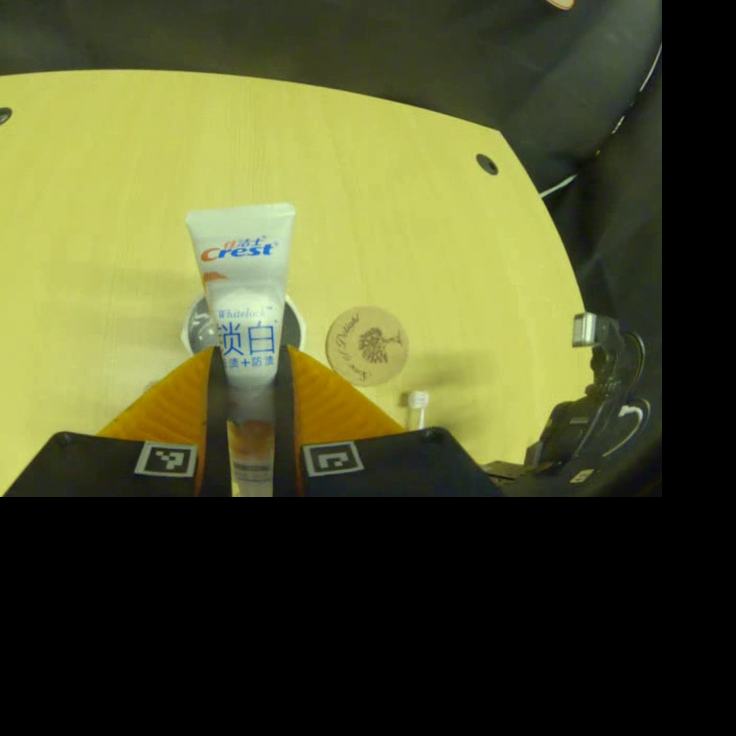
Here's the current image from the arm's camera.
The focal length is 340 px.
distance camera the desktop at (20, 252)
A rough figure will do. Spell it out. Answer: Twenty-three centimetres
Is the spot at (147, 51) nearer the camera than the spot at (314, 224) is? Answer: No
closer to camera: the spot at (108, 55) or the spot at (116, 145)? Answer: The spot at (116, 145)
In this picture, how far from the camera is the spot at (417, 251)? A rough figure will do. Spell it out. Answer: Thirty-nine centimetres
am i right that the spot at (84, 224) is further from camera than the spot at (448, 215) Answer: No
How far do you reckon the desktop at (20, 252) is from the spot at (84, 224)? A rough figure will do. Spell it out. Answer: Eight centimetres
